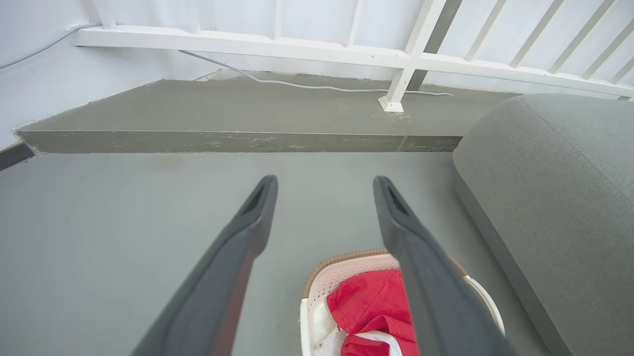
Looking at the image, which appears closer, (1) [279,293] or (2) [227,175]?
(1) [279,293]

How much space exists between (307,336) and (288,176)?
401 millimetres

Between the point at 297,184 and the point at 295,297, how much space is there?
27.2 centimetres

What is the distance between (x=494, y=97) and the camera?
40.29 inches

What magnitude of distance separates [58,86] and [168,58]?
0.275 meters

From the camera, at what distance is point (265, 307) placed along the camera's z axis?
44.4 cm

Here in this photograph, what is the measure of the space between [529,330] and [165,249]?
769mm

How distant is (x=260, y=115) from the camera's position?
68.9 centimetres

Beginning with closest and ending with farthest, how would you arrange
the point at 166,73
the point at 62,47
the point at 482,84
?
the point at 62,47
the point at 166,73
the point at 482,84

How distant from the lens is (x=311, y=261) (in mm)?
512

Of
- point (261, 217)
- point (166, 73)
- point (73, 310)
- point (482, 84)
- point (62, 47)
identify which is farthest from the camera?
point (482, 84)

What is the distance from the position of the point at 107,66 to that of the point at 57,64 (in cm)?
10.3

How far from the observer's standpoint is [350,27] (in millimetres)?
608

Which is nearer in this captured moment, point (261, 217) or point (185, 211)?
point (261, 217)

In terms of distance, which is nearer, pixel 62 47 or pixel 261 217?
pixel 261 217

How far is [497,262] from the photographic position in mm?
569

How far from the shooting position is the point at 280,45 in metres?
0.602

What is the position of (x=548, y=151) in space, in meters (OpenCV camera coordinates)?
(0.415, -0.034, 0.420)

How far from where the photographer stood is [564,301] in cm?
37.9

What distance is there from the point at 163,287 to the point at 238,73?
0.677m

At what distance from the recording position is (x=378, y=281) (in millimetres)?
421

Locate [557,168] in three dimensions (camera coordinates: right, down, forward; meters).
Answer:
(0.416, -0.003, 0.403)

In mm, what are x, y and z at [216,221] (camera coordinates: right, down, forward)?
(-224, 116, 537)
